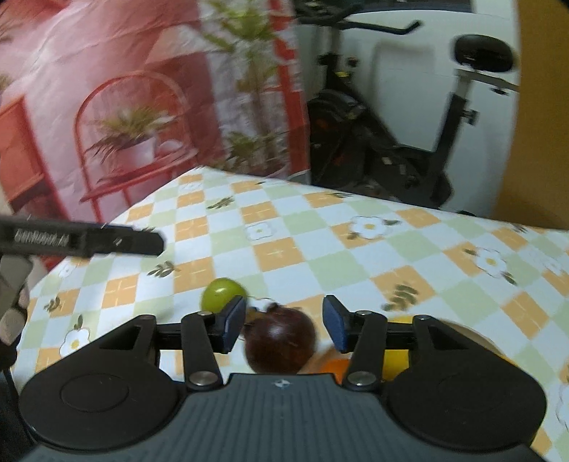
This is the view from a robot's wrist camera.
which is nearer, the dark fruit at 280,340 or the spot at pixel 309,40 the dark fruit at 280,340
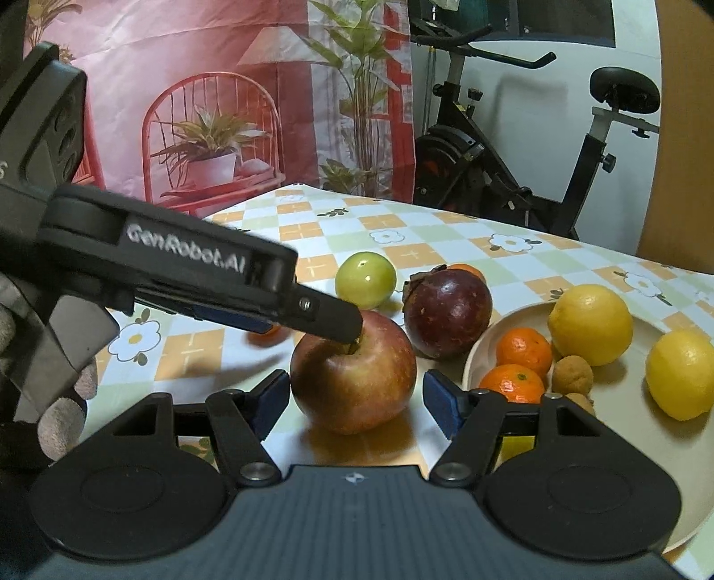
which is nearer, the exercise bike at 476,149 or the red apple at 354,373 the red apple
